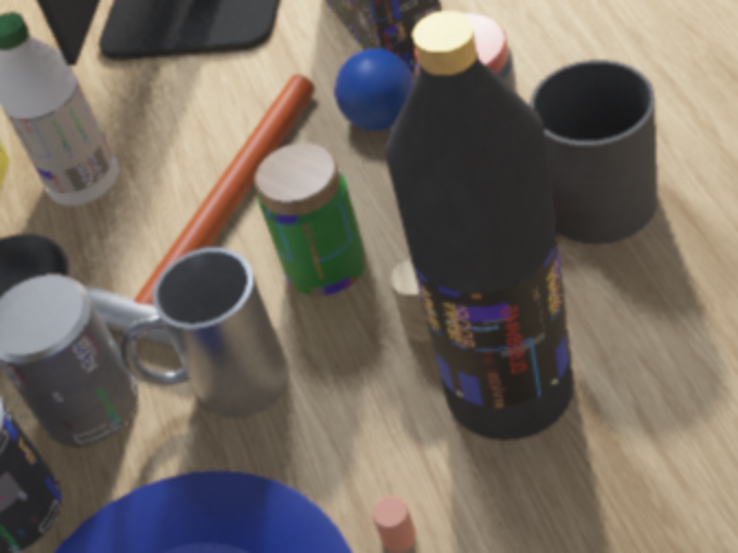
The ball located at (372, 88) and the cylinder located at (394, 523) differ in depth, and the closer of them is the cylinder.
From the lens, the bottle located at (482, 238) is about 70.3 cm away.
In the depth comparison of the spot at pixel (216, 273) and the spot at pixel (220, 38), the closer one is the spot at pixel (216, 273).
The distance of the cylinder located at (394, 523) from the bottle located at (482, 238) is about 20.1 cm.
